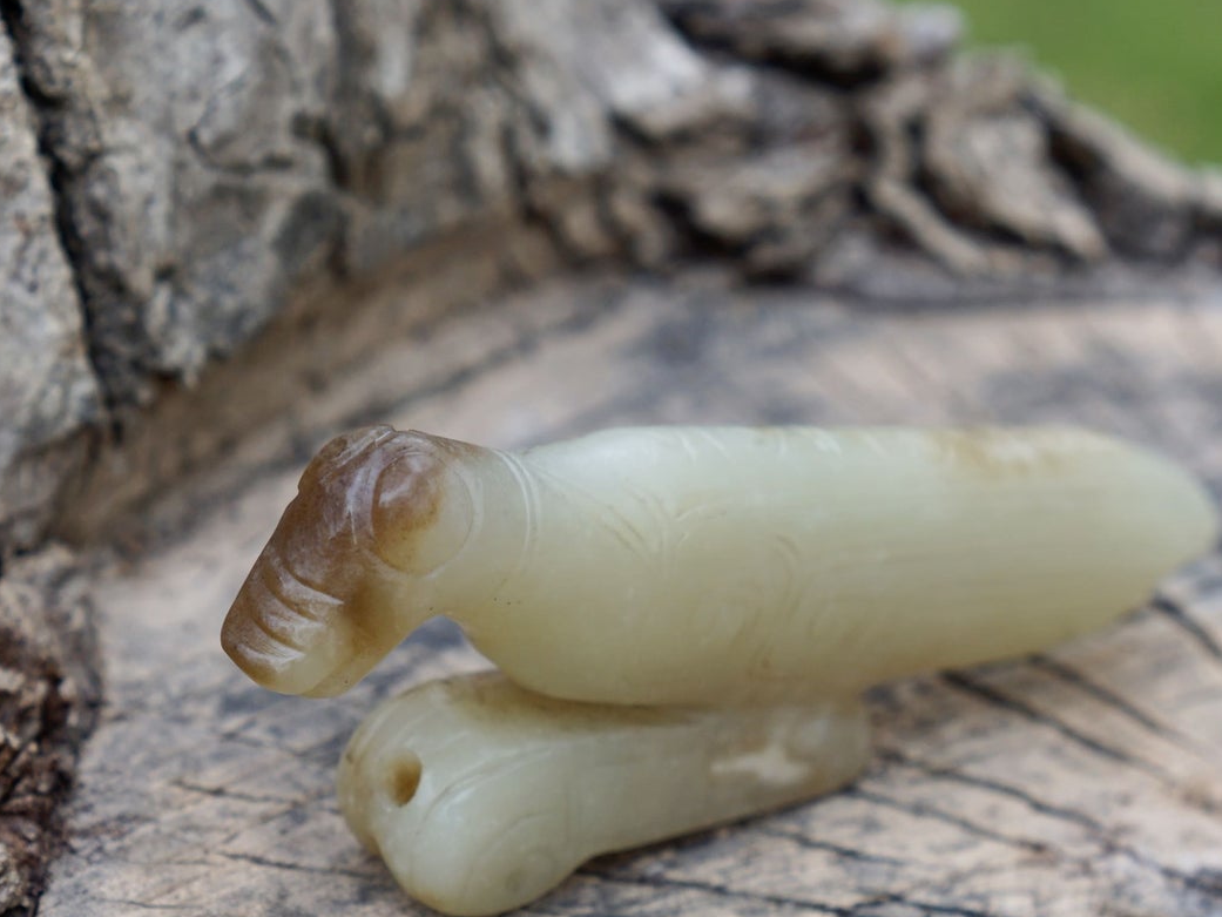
<question>What depth does the camera see the carved ridged head at (x=343, y=564) at? Tell me briefly.</question>
<answer>Somewhere near 14.7 centimeters.</answer>
<question>What depth does the camera see the jade body at (x=711, y=555) at? Tell me briefly.</question>
<answer>Somewhere near 16.0 centimeters.</answer>
<question>What depth does the camera see the smaller jade piece at (x=567, y=780) at? Tell me briefly.</question>
<answer>Somewhere near 15.8 centimeters.</answer>
<question>What depth does the camera see the spot at pixel (x=1019, y=585) at? Tell me briefly.</question>
<answer>Somewhere near 17.5 centimeters.</answer>
<question>What depth does the camera see the spot at pixel (x=636, y=894) at? Tell me briefly.</question>
<answer>Somewhere near 15.9 centimeters.</answer>
<question>What depth does the camera see the spot at pixel (x=823, y=675) at? Tell me briefly.</question>
<answer>Somewhere near 16.9 centimeters.</answer>
<question>Tell me how far into the scene the spot at pixel (x=32, y=872) sits, measured from the camera. Tell me briefly.</question>
<answer>About 15.1 centimeters from the camera.</answer>
<question>Let me check the distance from the carved ridged head at (x=343, y=564) to the jade body at (x=711, y=555). Tell me briefly.</question>
<answer>Approximately 2.5 centimeters.</answer>
